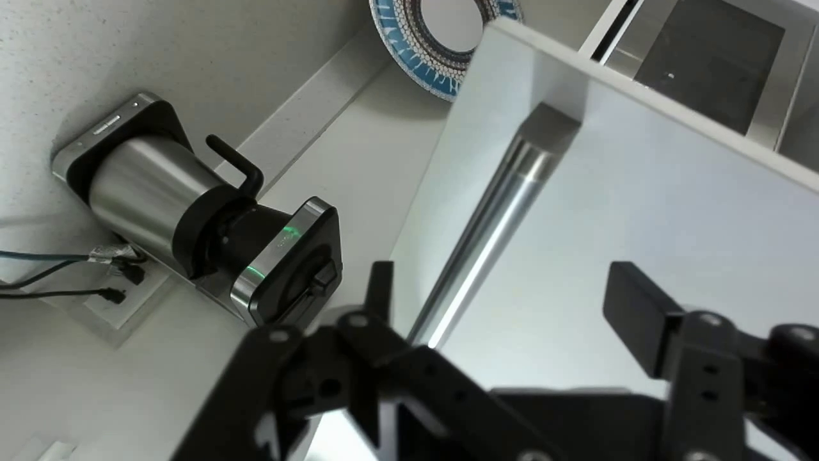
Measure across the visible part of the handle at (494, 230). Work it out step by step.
Physical size ~ 1.4 cm
Endpoints: (472, 217), (508, 239)
Apparent size = sqrt((508 - 472)**2 + (239 - 217)**2) = 42 px
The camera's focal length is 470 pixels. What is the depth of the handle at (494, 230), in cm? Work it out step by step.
Depth = focal length * physical size / apparent size = 470 * 1.4 / 42 = 15.7 cm
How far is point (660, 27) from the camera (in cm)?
70.9
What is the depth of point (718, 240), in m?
0.151
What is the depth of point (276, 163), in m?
0.940
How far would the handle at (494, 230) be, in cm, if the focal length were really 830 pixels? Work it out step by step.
Depth = focal length * physical size / apparent size = 830 * 1.4 / 42 = 27.7 cm
